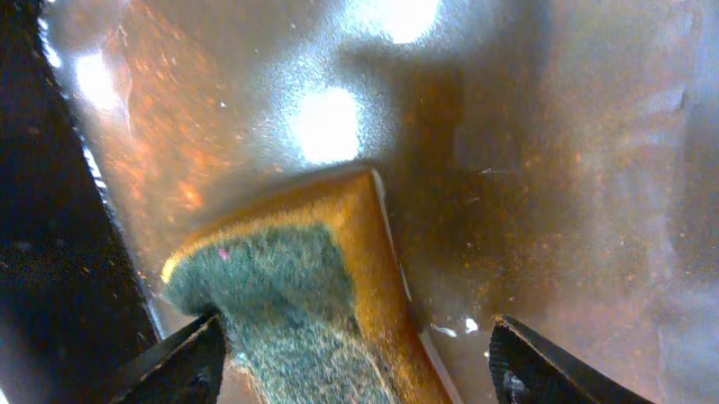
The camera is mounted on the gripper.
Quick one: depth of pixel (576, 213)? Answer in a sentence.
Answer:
The distance between the lens and pixel (576, 213) is 90 mm.
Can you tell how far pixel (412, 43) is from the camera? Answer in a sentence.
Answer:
Pixel (412, 43) lies at roughly 83 mm from the camera.
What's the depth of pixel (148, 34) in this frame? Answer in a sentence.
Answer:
The distance between the lens and pixel (148, 34) is 87 mm.
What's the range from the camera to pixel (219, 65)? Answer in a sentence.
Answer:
The z-distance from the camera to pixel (219, 65) is 88 mm.
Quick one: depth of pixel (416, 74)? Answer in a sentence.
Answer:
Pixel (416, 74) sits 85 mm from the camera.
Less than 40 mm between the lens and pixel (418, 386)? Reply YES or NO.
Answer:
NO.
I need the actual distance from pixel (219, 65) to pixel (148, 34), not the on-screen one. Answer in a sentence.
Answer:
distance from pixel (219, 65) to pixel (148, 34) is roughly 19 mm
